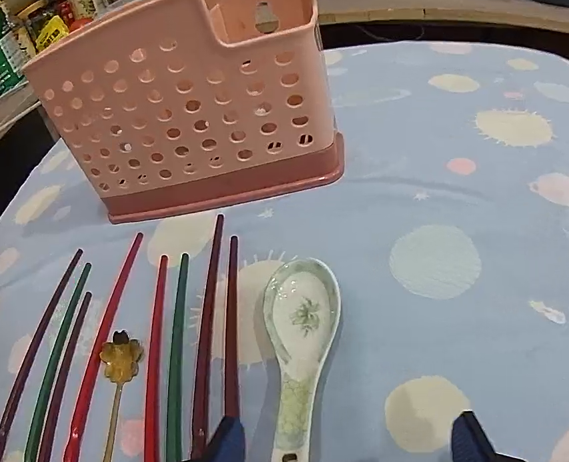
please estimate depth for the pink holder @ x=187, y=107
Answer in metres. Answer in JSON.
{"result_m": 0.235}
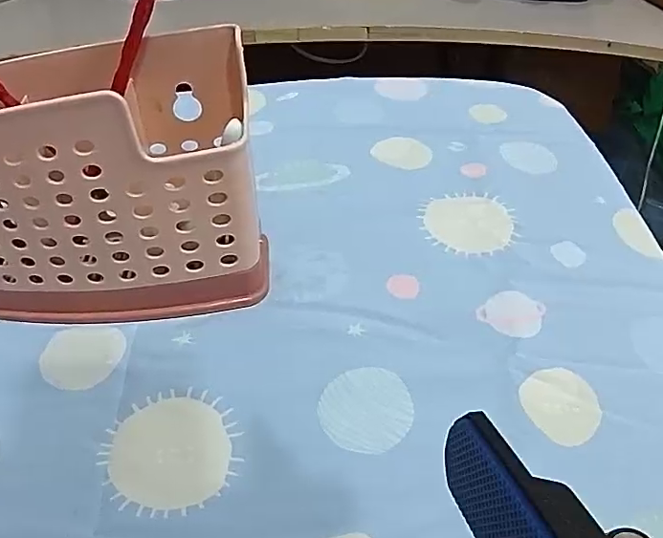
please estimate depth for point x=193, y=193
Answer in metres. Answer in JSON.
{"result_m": 0.282}
